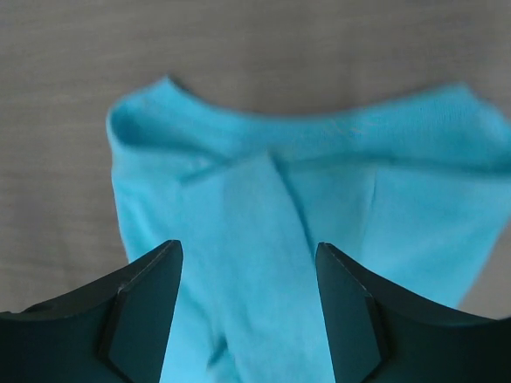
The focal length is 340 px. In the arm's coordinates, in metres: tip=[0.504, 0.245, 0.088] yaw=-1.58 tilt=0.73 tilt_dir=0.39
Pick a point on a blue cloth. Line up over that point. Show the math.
Blue cloth: at (413, 182)
Going straight down, the gripper lands at: (279, 221)
Error right in the picture: about 0.070 m
Error up in the picture: about 0.027 m
Picture right, in the arm's axes = (cos(yaw), sin(yaw)) = (cos(-1.58), sin(-1.58)) = (-0.009, -1.000)
Picture up, in the arm's axes = (-sin(yaw), cos(yaw)) = (1.000, -0.009)
Move = error right * picture right + error up * picture up = 0.070 * (-0.009, -1.000) + 0.027 * (1.000, -0.009) = (0.026, -0.070) m
Goal = tip + move = (0.504, 0.245) + (0.026, -0.070) = (0.530, 0.175) m
Distance to move = sqrt(0.026^2 + (-0.070)^2) = 0.075 m
Lined up to begin with (within 0.02 m)? 0.075 >= 0.02, so no
